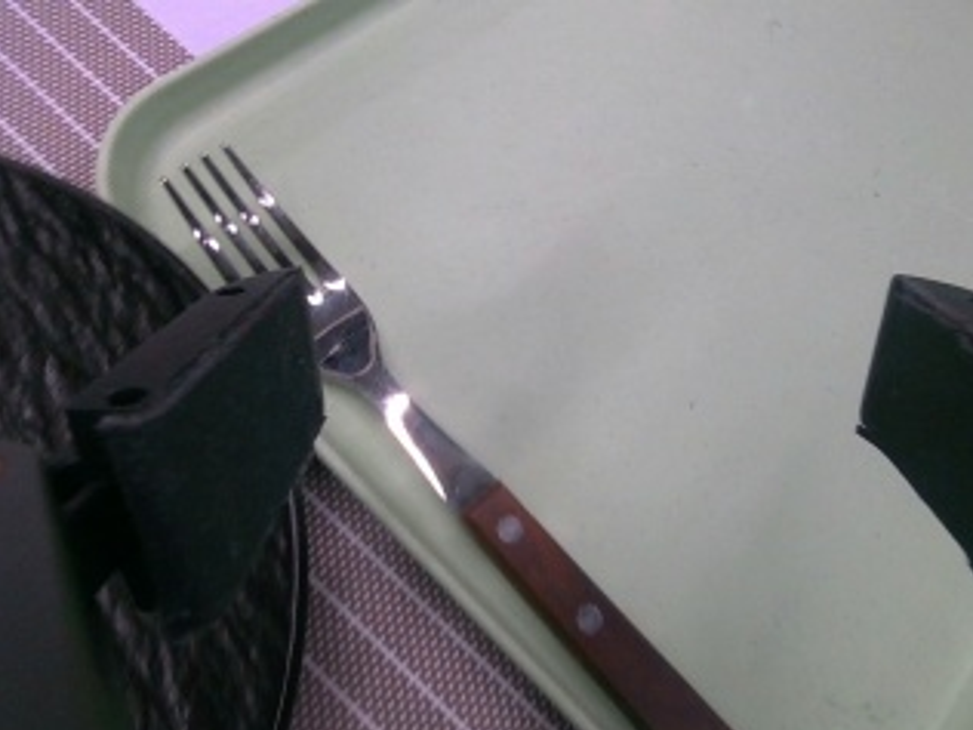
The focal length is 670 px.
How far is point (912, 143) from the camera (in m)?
0.231
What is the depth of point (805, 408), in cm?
18.8
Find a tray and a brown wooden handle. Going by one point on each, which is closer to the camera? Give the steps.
Tray: pixel (617, 192), depth ≈ 20.1 cm
Brown wooden handle: pixel (654, 694), depth ≈ 15.0 cm
Compare the depths: 15.0 < 20.1
Closer to the camera: brown wooden handle
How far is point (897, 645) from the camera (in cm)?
17.1
